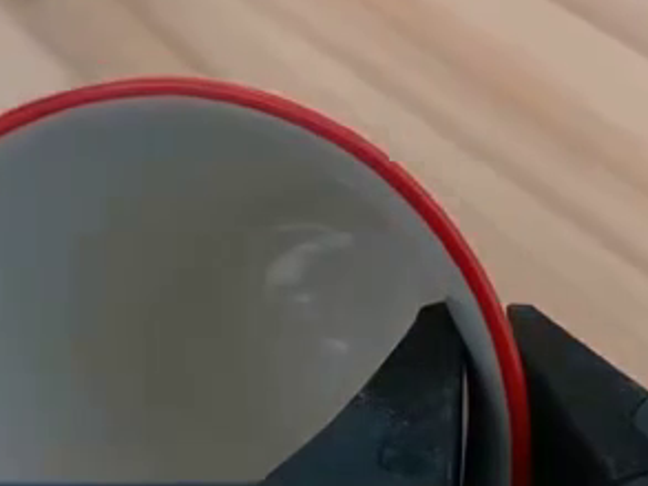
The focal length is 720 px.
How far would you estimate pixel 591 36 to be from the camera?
0.713 ft

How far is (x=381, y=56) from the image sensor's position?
237 mm

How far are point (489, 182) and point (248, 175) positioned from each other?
0.392 feet

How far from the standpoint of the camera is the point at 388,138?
9.01 inches

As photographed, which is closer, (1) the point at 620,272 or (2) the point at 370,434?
(2) the point at 370,434

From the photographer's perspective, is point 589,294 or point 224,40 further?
point 224,40

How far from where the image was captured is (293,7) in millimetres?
252

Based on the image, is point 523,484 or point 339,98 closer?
point 523,484

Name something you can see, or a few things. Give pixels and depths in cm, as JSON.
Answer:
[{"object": "red-rimmed mug", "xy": [140, 317], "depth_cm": 13.2}]

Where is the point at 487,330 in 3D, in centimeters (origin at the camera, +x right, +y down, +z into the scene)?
(2.0, 1.0, 8.5)

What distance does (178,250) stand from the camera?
126mm

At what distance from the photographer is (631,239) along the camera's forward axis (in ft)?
0.652

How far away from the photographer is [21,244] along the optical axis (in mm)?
119

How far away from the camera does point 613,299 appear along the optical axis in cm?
19.6

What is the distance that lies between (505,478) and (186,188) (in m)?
0.065

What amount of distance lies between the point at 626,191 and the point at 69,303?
15.3 cm

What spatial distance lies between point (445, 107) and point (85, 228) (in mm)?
136

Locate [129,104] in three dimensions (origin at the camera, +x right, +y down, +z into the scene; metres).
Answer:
(-0.027, -0.019, 0.105)
